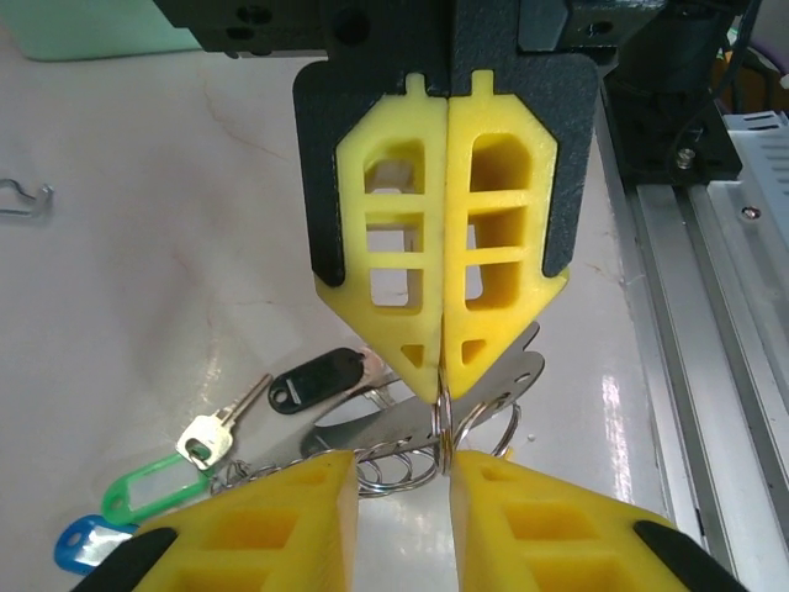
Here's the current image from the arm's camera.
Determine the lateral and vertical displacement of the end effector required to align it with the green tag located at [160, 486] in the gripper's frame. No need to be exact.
11 centimeters left, 10 centimeters down
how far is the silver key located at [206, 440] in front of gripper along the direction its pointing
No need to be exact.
10 centimeters
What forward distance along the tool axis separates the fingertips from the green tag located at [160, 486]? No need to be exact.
9 centimeters
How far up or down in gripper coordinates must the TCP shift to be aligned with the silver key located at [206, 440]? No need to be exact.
9 centimeters down
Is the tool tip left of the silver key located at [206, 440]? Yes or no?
no
